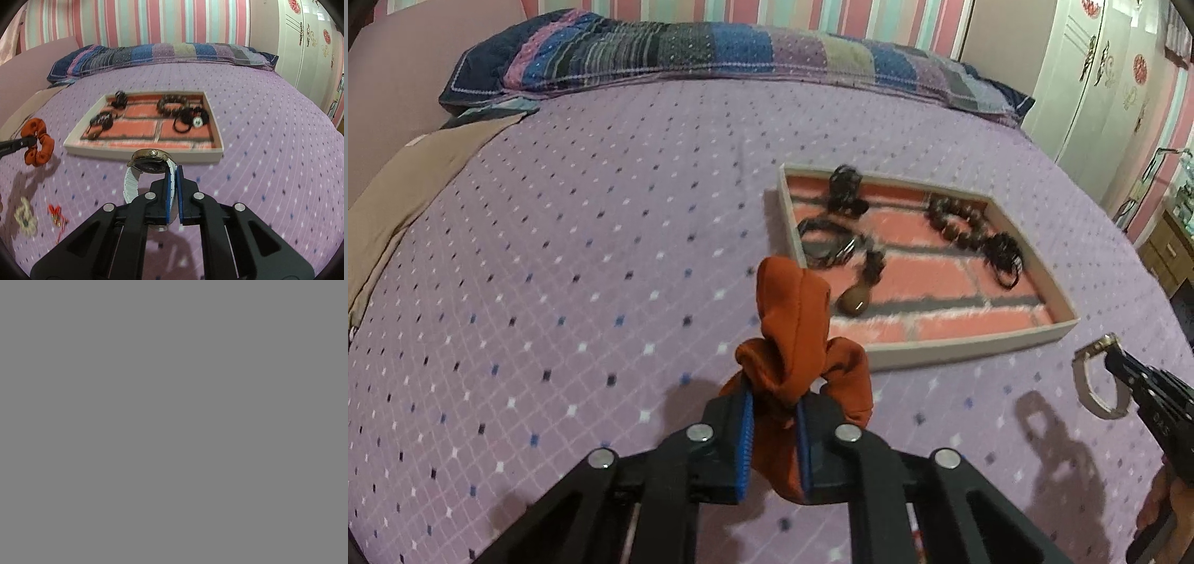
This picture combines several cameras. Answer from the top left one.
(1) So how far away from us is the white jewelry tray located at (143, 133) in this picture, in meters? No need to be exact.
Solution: approximately 0.29 meters
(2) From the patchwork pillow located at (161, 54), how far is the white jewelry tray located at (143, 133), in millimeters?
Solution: approximately 825 millimeters
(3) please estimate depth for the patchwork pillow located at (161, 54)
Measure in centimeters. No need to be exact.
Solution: approximately 85 centimeters
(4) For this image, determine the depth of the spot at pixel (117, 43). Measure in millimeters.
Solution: approximately 1253 millimeters
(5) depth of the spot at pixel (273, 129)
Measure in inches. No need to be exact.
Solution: approximately 11 inches
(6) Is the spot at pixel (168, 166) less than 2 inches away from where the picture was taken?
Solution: no
